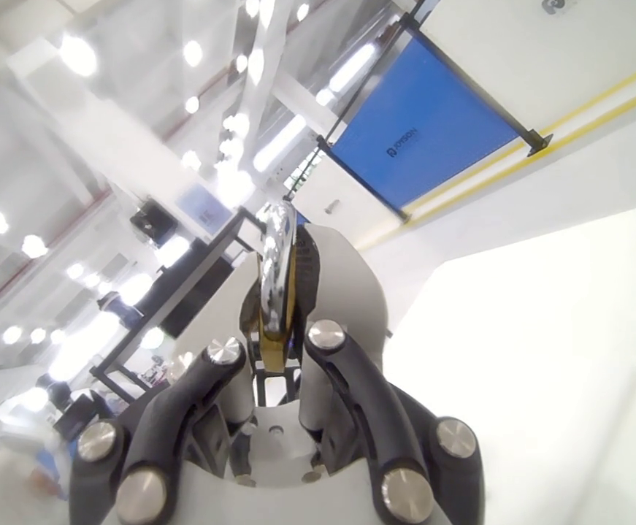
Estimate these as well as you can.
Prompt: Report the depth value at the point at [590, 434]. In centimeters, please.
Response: roughly 30.4 cm

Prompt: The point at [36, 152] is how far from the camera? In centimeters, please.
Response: roughly 373.3 cm

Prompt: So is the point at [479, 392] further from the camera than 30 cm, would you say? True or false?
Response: true

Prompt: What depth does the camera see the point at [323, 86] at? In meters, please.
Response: roughly 6.804 m

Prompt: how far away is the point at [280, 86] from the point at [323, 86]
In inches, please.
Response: roughly 51.9 in

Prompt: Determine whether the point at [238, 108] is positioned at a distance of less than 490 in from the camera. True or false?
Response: true

